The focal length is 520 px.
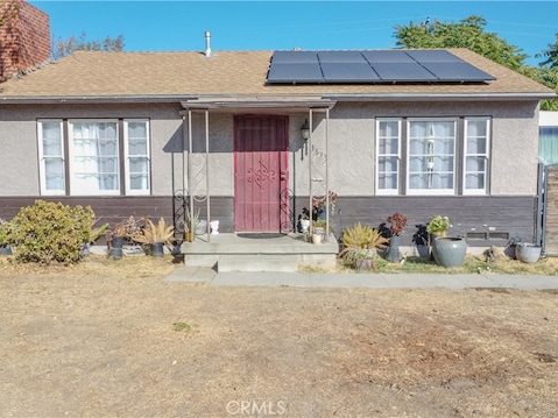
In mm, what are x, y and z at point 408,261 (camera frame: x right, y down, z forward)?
(2526, 1023, 10132)

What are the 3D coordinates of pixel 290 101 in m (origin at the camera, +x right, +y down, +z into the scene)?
(0.21, -1.93, 9.31)

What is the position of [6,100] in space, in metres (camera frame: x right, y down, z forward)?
(-5.27, -2.10, 9.99)

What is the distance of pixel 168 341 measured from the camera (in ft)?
18.2

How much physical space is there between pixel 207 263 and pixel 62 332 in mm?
3868

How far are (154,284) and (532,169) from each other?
25.1ft

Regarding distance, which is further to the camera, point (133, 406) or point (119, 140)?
point (119, 140)

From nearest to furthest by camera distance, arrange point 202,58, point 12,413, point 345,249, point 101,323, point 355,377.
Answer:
1. point 12,413
2. point 355,377
3. point 101,323
4. point 345,249
5. point 202,58

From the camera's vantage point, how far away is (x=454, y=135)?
1043 centimetres

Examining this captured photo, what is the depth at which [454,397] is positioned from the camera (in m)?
4.29

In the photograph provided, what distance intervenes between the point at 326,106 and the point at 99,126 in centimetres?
472

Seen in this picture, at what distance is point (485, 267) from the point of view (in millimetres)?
9600

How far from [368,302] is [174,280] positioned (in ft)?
10.6

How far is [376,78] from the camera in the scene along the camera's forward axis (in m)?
10.5

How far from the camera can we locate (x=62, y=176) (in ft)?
35.2

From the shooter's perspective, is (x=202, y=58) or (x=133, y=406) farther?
(x=202, y=58)

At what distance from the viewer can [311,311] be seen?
6.73 m

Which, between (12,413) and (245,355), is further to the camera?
(245,355)

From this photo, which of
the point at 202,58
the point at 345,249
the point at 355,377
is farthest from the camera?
the point at 202,58

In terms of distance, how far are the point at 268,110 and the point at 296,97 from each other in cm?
61

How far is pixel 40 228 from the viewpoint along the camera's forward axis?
30.6ft

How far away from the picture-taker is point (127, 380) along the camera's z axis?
181 inches

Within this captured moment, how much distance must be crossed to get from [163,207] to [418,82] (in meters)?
5.80
